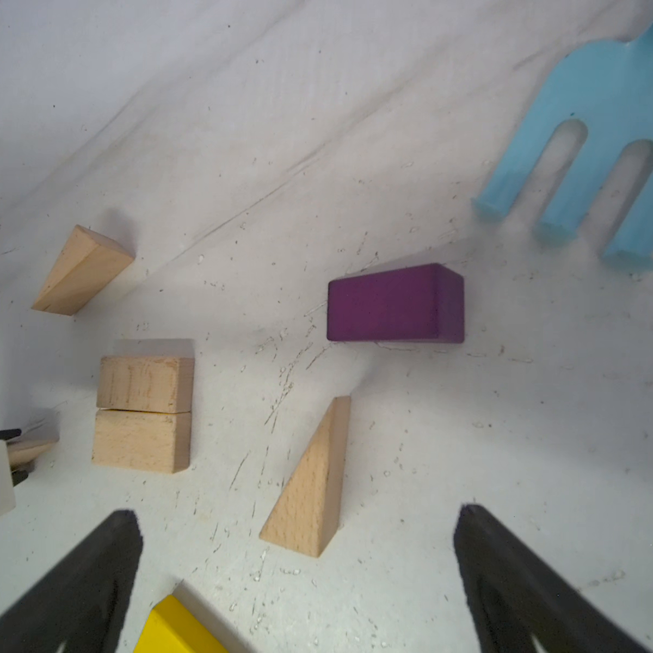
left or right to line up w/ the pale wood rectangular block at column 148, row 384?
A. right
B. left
B. left
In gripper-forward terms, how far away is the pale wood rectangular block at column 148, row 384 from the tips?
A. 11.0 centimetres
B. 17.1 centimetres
A. 11.0 centimetres
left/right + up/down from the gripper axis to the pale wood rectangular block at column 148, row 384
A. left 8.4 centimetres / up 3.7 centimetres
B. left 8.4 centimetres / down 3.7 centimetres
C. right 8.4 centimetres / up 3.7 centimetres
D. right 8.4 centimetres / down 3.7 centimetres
B. left 8.4 centimetres / down 3.7 centimetres
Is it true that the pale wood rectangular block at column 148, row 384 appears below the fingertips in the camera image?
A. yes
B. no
B. no
